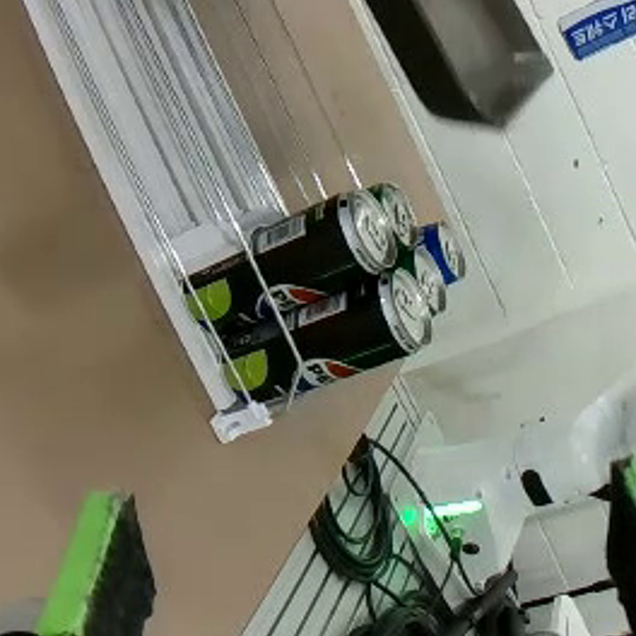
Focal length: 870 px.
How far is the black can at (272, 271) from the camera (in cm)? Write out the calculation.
True size ≈ 14.1 cm
Edges: (189, 308), (388, 222)
Size in the image = √((388 - 189)² + (308 - 222)²) = 217 px
Depth = focal length · true size / size in the image = 870 · 14.1 / 217 = 56.5 cm
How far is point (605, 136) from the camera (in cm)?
206.7
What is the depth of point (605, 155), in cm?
208.1
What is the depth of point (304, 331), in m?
0.544
